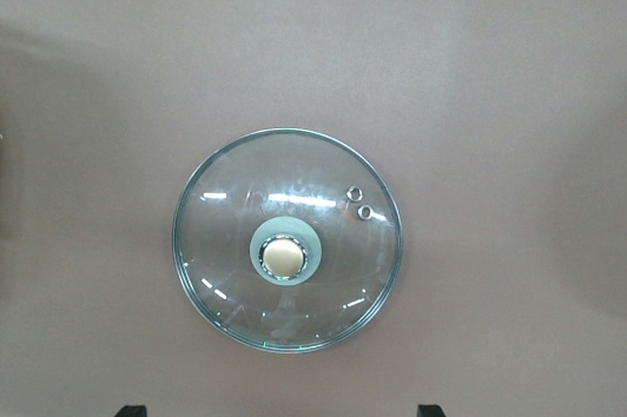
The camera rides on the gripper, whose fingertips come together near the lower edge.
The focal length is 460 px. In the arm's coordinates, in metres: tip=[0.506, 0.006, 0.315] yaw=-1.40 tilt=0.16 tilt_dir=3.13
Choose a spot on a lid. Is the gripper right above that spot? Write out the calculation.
Lid: pixel (284, 258)
Where the gripper would land: (309, 236)
Offset right in the image ≈ -0.023 m
Offset up in the image ≈ -0.016 m
Image right, in the arm's axes = (cos(yaw), sin(yaw)) = (cos(-1.40), sin(-1.40)) = (0.170, -0.985)
Image up, in the arm's axes = (-sin(yaw), cos(yaw)) = (0.985, 0.170)
Move = offset right × image right + offset up × image up = -0.023 × (0.170, -0.985) + (-0.016) × (0.985, 0.170) = (-0.020, 0.020) m
Target = tip + move = (0.506, 0.006) + (-0.020, 0.020) = (0.486, 0.026) m
Distance to move = √((-0.020)² + 0.020²) = 0.028 m
Lined up (within 0.02 m)? 0.028 ≥ 0.02, so no
